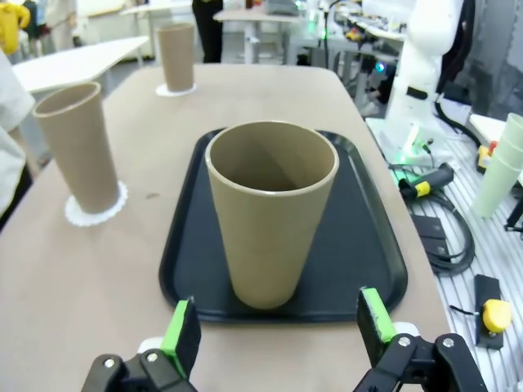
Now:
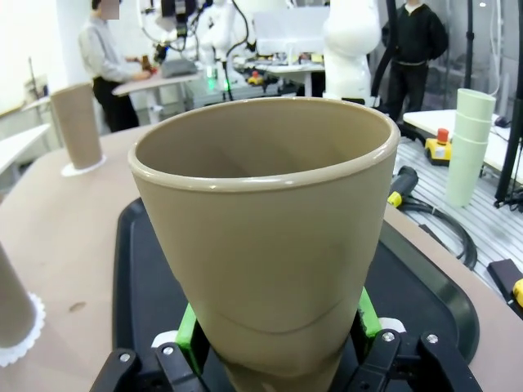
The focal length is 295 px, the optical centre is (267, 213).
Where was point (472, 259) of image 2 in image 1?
[465, 263]
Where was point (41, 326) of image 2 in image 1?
[122, 204]
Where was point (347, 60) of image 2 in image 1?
[423, 55]
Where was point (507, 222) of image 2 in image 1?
[516, 249]
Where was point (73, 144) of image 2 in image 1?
[169, 71]
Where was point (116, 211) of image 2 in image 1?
[195, 137]
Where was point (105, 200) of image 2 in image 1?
[188, 124]
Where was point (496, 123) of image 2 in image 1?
out of view
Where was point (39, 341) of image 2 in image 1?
[119, 214]
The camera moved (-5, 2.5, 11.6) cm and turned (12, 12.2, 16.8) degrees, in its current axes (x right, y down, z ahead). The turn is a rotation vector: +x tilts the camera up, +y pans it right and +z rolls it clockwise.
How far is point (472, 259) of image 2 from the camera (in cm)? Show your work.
In image 1: (465, 263)
Lens distortion: too large to triangulate
Estimated depth ~ 43.2 cm
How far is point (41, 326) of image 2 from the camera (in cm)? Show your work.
In image 1: (122, 204)
Lens distortion: too large to triangulate
Estimated depth ~ 19.8 cm
